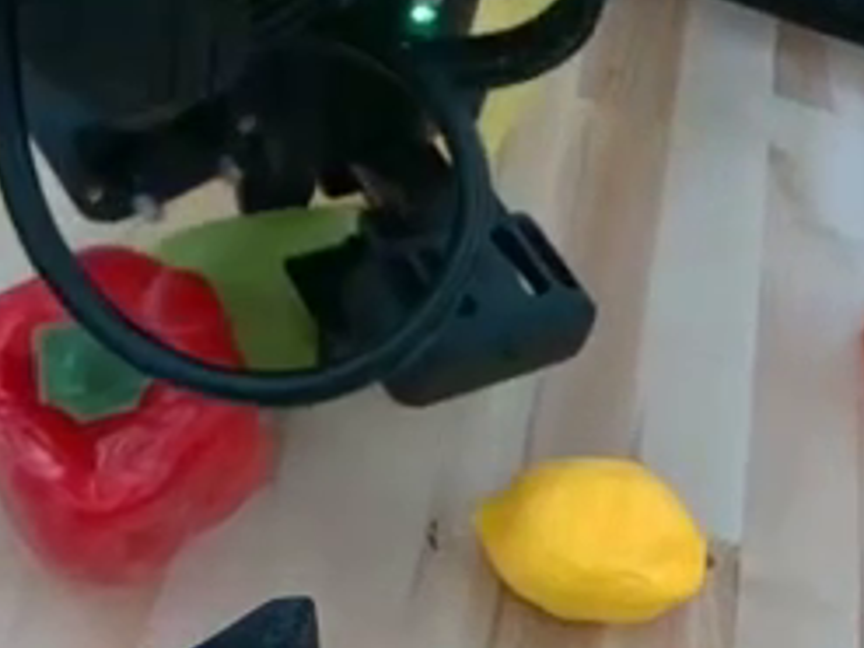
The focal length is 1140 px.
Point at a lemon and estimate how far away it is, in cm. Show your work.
Location: (596, 548)
Opposite edges: (484, 541), (704, 541)
Size in pixels = 704 − 484 = 220 px
True size ≈ 6.6 cm
Depth = focal length × true size / size in pixels = 1140 × 6.6 / 220 = 34.2 cm
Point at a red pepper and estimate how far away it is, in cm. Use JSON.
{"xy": [120, 478], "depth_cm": 26.9}
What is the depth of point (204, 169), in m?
0.251
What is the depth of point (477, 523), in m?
0.364
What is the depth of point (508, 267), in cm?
26.7
